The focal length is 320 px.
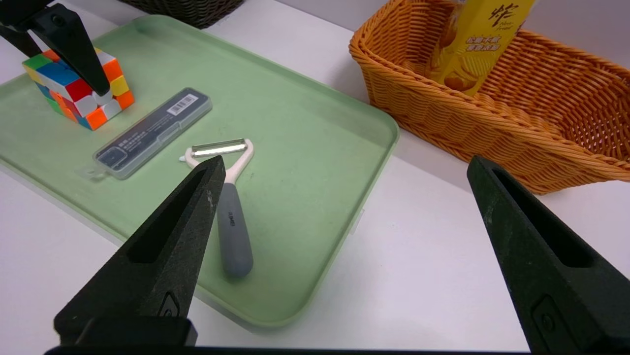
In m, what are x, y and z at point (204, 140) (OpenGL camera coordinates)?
(-0.117, 0.041, -0.329)

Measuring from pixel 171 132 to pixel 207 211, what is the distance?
9.75 inches

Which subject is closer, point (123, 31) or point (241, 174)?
point (241, 174)

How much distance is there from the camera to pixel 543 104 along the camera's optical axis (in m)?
0.400

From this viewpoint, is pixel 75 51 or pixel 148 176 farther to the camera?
pixel 148 176

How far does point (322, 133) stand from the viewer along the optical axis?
14.01 inches

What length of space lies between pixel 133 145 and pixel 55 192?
2.92 inches

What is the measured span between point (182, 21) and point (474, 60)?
0.377m

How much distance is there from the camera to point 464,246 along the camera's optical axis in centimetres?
29.6

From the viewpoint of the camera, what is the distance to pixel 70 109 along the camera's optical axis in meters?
0.303

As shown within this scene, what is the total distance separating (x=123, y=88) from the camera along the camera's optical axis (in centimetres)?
32.4

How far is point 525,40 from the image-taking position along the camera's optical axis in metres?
0.381

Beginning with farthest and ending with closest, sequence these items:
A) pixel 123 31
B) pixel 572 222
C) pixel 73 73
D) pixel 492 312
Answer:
pixel 123 31
pixel 572 222
pixel 73 73
pixel 492 312

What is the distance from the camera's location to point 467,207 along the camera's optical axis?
0.324 meters

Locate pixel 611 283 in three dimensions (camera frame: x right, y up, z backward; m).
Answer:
(0.062, -0.022, -0.067)

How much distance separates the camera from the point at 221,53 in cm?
42.0

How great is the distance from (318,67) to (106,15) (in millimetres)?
308

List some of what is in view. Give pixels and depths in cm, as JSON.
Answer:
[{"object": "peeler", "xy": [229, 197], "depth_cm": 27.2}]
